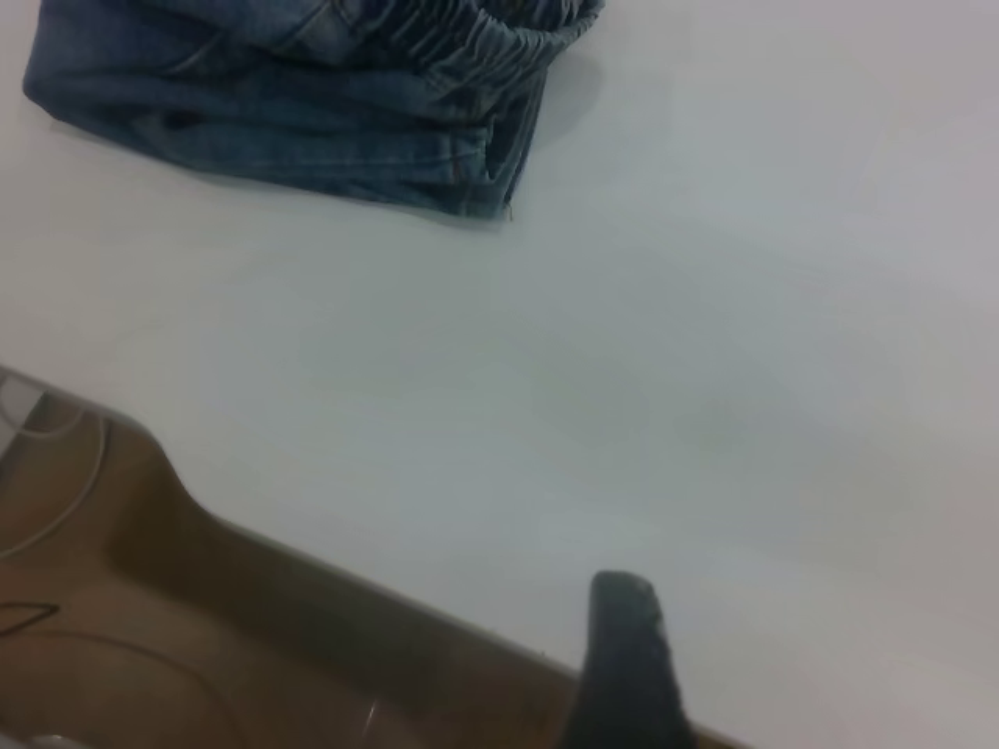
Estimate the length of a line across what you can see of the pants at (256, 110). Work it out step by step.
Real span ≈ 25.2 cm
Edge pixels: (44, 110), (539, 110)
Span in the image = 539 - 44 = 495 px
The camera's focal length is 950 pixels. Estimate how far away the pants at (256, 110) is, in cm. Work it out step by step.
Depth = focal length * real span / span in the image = 950 * 25.2 / 495 = 48.4 cm
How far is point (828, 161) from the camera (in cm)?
47.4
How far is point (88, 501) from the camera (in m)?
1.258
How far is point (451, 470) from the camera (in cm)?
41.2
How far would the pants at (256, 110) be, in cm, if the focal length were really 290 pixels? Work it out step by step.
Depth = focal length * real span / span in the image = 290 * 25.2 / 495 = 14.8 cm
